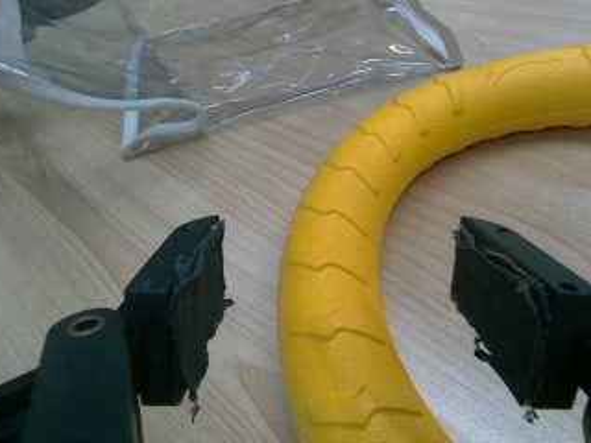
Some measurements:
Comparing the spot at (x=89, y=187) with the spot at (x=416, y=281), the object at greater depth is the spot at (x=89, y=187).
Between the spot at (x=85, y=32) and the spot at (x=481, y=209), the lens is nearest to the spot at (x=481, y=209).
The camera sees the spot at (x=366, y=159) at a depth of 7.0 in.
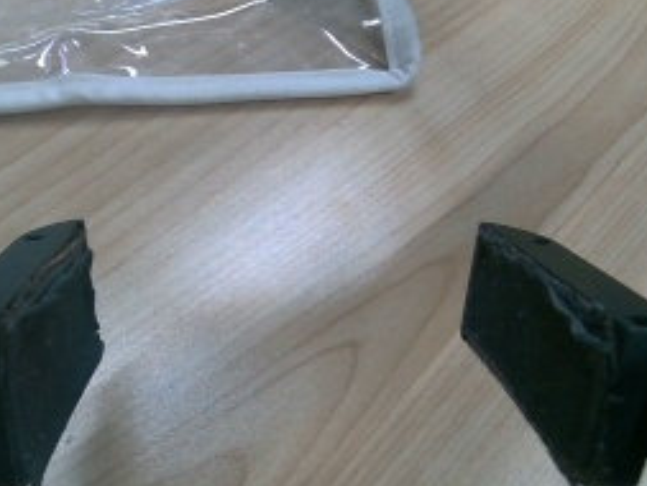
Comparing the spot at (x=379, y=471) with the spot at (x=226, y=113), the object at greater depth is the spot at (x=226, y=113).
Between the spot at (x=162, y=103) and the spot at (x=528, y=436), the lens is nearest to the spot at (x=528, y=436).
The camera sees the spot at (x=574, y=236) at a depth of 6.9 in.
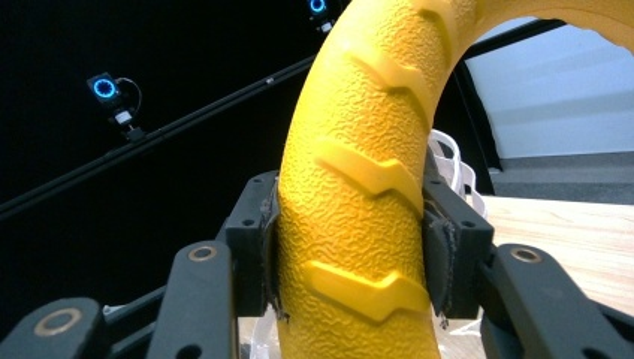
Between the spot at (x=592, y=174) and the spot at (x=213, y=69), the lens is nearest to the spot at (x=213, y=69).
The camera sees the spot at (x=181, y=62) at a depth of 44.8 in.
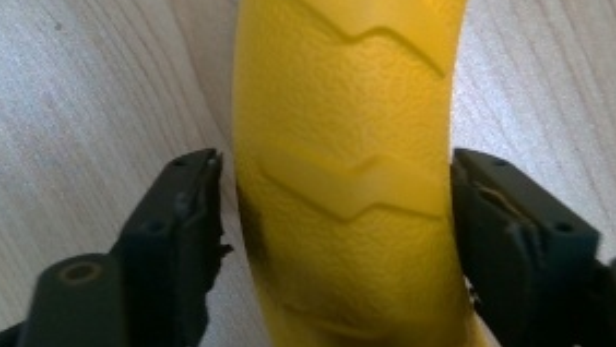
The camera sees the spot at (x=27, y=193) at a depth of 4.5 in.
